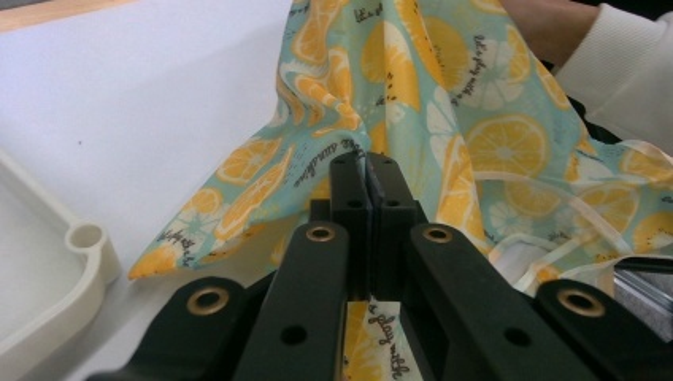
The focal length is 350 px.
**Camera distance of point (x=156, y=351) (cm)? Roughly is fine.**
5 centimetres

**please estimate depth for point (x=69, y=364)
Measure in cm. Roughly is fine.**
16 centimetres

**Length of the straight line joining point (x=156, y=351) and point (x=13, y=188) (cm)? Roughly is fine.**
21 centimetres

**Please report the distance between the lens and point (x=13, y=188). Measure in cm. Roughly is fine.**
19 centimetres

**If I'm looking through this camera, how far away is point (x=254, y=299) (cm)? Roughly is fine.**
7 centimetres

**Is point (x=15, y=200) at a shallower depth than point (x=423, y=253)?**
No

